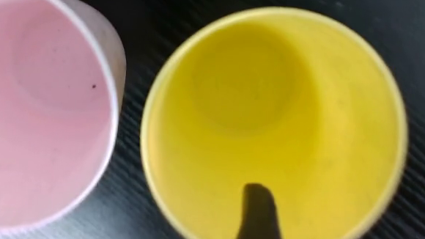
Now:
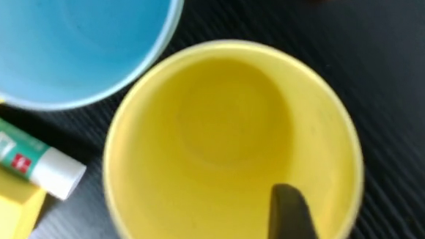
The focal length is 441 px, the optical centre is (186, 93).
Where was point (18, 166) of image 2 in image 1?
out of view
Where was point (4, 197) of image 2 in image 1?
out of view
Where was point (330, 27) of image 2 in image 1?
out of view
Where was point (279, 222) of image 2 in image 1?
on the gripper
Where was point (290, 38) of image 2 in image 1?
out of view
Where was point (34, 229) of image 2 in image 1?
out of view
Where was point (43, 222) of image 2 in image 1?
out of view
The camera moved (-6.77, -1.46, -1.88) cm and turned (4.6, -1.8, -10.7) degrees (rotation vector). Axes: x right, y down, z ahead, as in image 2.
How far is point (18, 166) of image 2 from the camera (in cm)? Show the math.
Match in image 1: out of view, so can't triangulate
Estimated depth ≈ 23.1 cm
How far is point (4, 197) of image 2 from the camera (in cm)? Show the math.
Match in image 1: out of view, so can't triangulate
Estimated depth ≈ 22.0 cm
